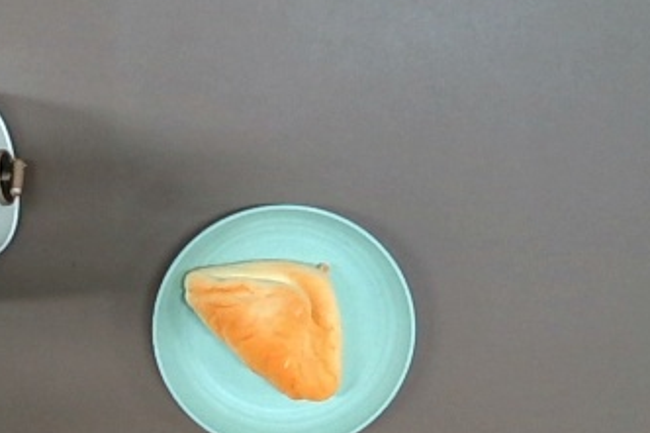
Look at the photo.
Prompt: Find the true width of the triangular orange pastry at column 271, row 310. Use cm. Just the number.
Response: 9.7

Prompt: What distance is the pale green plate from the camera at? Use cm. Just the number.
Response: 60.1

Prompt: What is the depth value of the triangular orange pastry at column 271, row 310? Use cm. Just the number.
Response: 54.9

